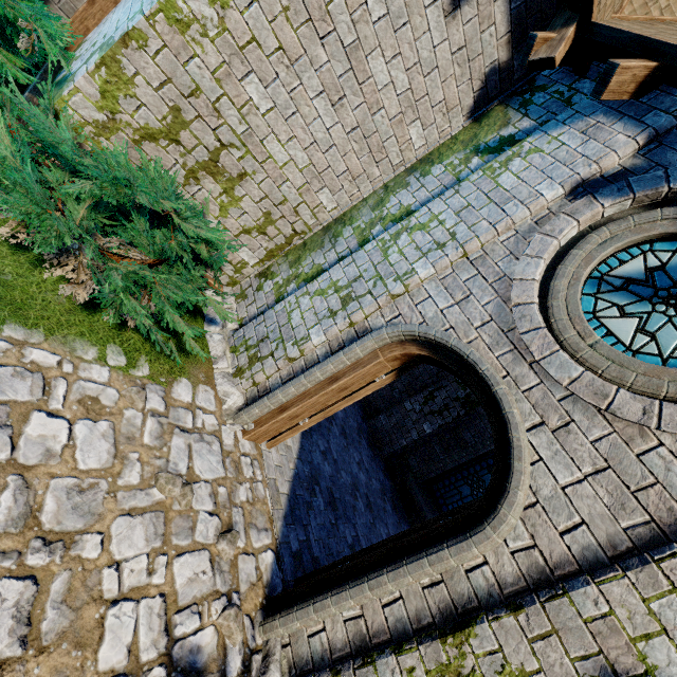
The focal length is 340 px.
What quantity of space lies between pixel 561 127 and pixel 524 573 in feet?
14.6

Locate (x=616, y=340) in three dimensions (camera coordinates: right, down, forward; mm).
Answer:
(2474, 14, 3016)

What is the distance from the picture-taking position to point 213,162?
4.19m

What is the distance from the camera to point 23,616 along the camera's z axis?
6.50 feet

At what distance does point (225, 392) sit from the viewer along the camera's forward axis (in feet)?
14.3

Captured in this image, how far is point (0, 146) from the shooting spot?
2.42m

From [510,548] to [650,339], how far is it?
2.12 m

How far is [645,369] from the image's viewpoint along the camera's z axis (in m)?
2.73

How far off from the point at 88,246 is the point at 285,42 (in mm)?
2906

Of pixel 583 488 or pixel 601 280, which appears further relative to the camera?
pixel 601 280

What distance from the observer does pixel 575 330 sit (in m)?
3.09

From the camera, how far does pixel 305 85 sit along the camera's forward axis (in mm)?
3881

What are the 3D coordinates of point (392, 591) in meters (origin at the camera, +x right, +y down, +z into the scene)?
(0.44, 2.06, 2.75)

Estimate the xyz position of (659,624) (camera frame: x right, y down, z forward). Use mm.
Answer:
(1897, 1691, 2000)

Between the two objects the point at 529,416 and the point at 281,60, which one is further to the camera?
the point at 281,60

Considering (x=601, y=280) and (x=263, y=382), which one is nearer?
(x=601, y=280)

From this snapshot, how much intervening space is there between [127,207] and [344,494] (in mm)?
5178

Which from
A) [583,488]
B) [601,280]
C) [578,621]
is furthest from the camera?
[601,280]

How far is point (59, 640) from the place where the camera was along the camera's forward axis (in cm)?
204

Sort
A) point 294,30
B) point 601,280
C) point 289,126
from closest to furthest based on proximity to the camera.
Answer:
point 601,280 → point 294,30 → point 289,126

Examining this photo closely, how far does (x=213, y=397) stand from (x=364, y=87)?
4206mm

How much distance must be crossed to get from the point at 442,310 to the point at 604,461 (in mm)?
1872

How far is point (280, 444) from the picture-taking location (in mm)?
4926
